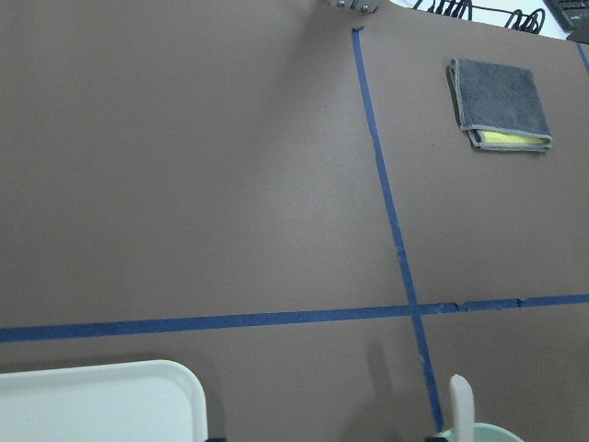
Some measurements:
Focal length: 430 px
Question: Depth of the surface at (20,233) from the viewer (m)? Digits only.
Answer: 0.326

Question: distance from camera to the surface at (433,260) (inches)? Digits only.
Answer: 16.9

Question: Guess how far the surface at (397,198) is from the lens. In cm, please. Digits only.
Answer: 44.5

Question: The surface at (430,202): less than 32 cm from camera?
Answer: no

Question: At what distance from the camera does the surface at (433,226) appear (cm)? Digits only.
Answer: 44.6

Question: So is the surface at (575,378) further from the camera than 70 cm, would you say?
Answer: no

